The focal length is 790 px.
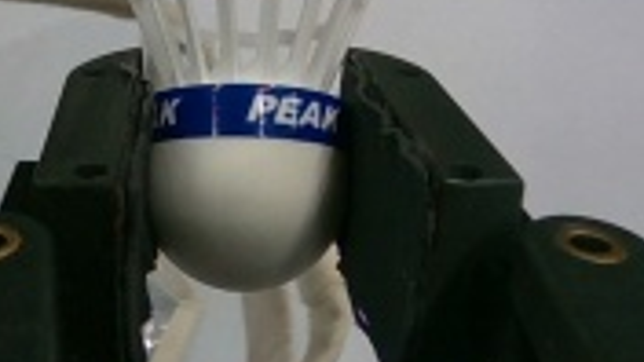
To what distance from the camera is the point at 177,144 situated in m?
0.09

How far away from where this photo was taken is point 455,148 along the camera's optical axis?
84 millimetres

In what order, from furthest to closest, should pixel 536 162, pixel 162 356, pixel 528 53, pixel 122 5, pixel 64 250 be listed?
pixel 528 53 > pixel 536 162 > pixel 162 356 > pixel 122 5 > pixel 64 250

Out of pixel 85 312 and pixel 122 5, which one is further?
pixel 122 5

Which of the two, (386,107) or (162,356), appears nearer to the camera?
(386,107)

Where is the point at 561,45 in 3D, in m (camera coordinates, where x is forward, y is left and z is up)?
(0.434, -0.121, 0.071)

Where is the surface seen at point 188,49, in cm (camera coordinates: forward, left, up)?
(8.9, 1.5, 1.5)

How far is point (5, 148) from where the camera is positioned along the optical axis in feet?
1.20

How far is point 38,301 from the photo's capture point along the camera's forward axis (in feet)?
0.20

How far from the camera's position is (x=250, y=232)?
3.62 inches

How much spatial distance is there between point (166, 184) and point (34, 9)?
1.193ft

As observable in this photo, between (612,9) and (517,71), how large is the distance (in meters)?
0.07

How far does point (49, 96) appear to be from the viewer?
1.262 feet

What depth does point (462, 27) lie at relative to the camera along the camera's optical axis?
0.43 meters

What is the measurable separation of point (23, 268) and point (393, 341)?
3.9 cm

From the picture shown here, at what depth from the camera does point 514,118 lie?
15.95 inches

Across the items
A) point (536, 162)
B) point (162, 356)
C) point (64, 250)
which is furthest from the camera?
point (536, 162)

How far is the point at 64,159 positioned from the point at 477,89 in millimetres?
353

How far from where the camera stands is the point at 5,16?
408 millimetres

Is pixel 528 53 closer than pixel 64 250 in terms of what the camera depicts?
No

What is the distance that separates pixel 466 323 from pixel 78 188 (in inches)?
1.58

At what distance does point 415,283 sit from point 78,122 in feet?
0.13

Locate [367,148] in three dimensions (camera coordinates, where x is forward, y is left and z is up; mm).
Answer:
(94, -5, 4)
